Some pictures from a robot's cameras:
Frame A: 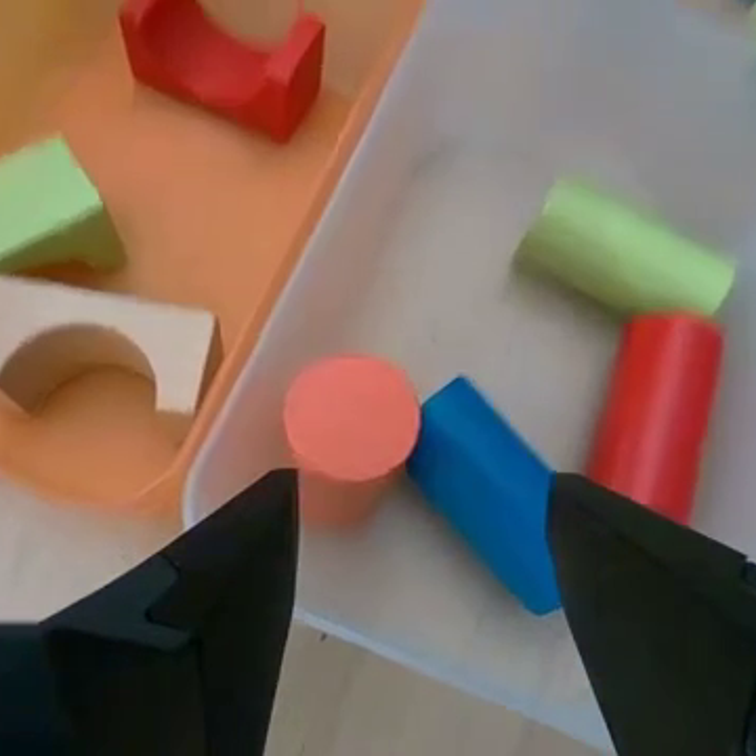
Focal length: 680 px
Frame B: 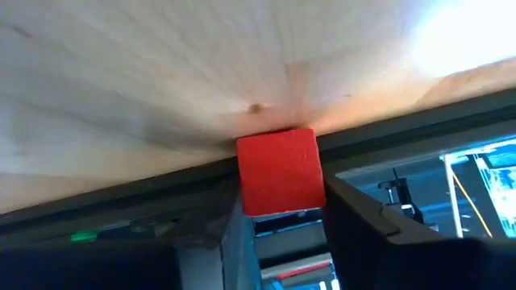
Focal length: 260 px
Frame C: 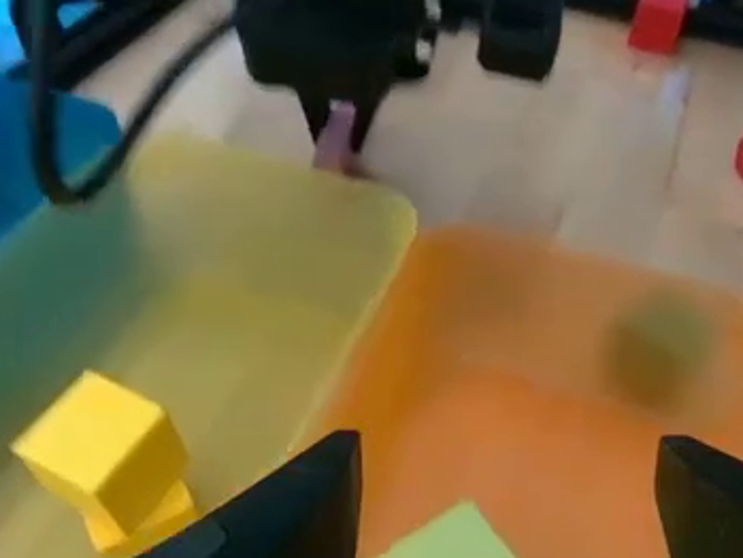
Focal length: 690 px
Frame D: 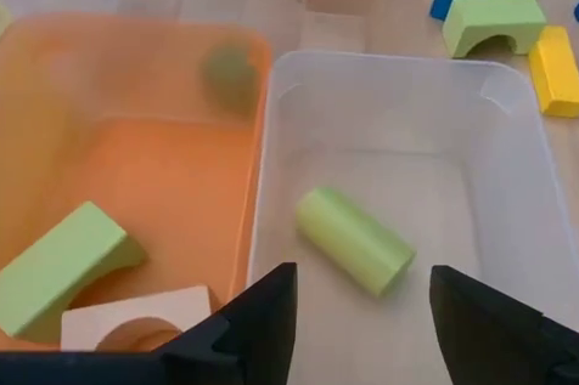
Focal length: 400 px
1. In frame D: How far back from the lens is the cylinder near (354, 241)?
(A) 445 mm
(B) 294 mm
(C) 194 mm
C
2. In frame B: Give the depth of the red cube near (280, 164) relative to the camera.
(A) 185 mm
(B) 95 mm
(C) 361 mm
B
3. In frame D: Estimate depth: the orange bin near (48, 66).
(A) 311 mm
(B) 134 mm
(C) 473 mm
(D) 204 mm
D
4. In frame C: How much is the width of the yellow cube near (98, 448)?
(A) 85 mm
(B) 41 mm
B
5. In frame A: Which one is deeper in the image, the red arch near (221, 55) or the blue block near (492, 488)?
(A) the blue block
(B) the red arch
B
